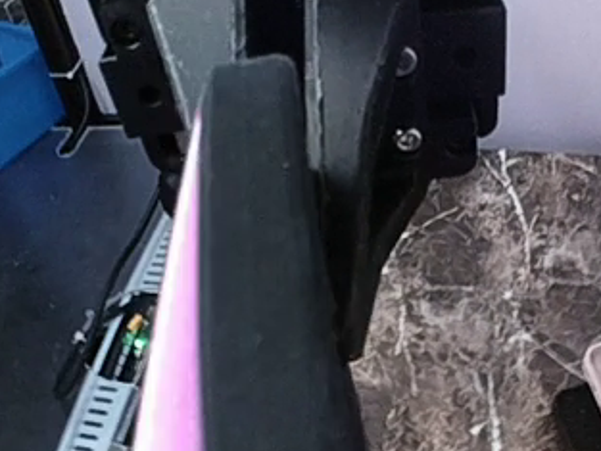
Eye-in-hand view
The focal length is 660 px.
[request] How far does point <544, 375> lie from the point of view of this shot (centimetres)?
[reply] 45.2 centimetres.
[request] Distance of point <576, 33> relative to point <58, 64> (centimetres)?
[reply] 56.0 centimetres.
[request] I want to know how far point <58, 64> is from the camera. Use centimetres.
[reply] 71.0 centimetres.
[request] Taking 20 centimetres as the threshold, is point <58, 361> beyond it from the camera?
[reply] Yes.
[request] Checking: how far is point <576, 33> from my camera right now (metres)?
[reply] 0.579 metres.
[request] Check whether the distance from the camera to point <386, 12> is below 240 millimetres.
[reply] Yes.
